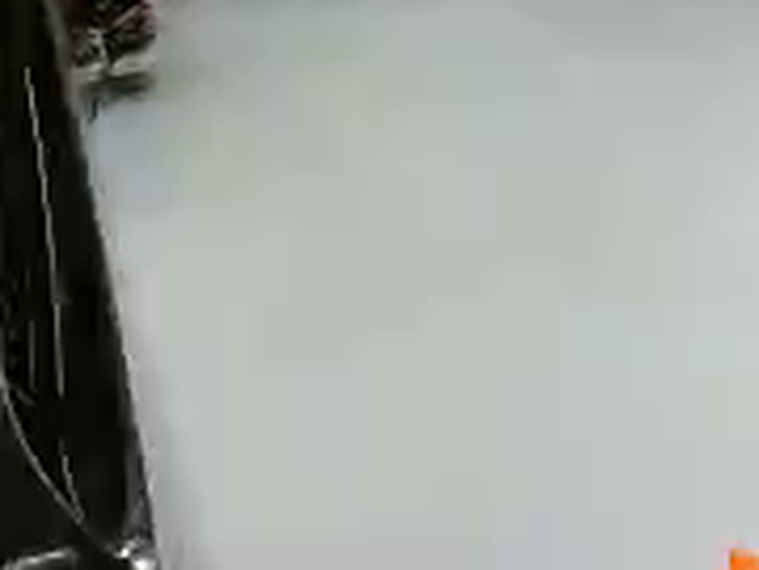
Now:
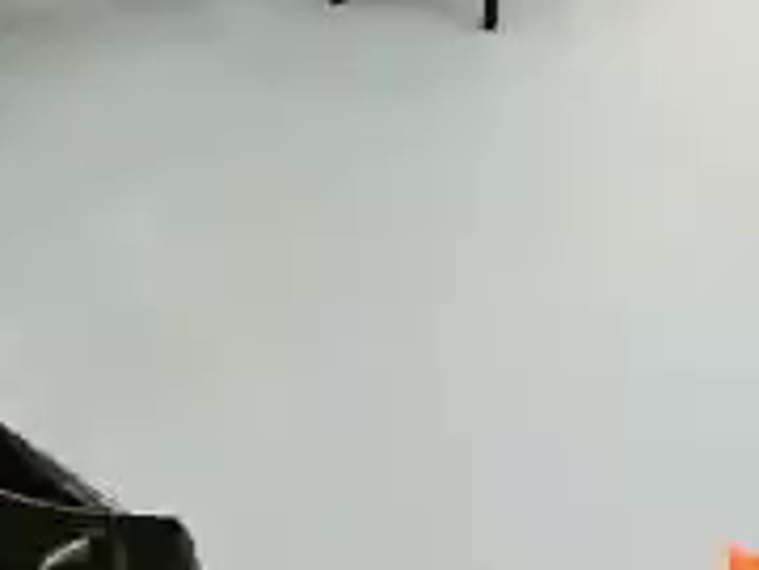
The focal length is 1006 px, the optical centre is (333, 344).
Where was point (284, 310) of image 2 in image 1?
[558, 257]
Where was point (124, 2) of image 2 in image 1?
out of view
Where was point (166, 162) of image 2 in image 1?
[460, 97]
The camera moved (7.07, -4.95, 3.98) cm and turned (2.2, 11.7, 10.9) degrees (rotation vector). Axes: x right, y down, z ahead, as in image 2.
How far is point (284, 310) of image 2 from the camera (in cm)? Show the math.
Same point in image 1: (558, 257)
Lens distortion: small
Corrected for the turn = (558, 257) rotated by (-2.2, -11.7, -10.9) degrees = (334, 277)
Shift in x = 334 - 284 = 50 px
Pixels from centre = 334 - 333 = 1 px
Depth = (focal length · move right - pixels from centre · move ahead) / shift = (1006 · 7.07 - 1 · 3.98) / 50 = (7112.42 - 3.98) / 50 = 7108.44 / 50 = 142.2 cm
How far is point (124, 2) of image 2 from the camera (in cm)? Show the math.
Same point in image 1: out of view, so can't triangulate
Depth by eye ≈ 221.1 cm
